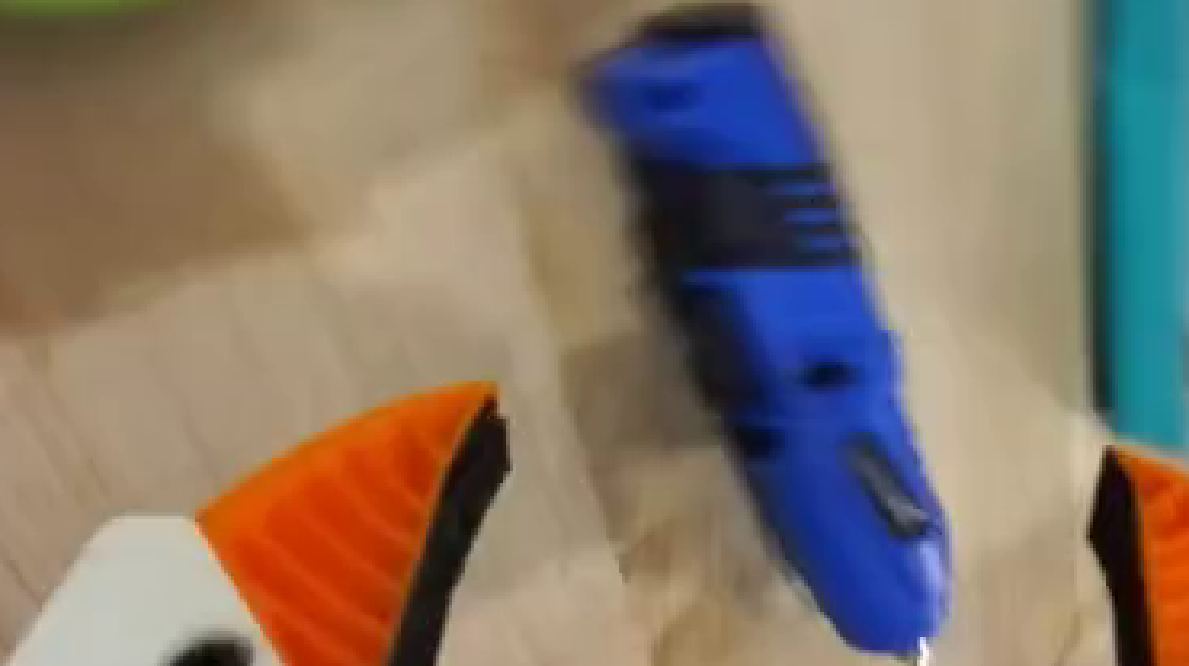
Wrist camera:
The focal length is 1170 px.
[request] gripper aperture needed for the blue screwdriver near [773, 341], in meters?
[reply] 0.048 m.
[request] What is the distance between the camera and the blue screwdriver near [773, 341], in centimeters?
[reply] 27.4 cm.
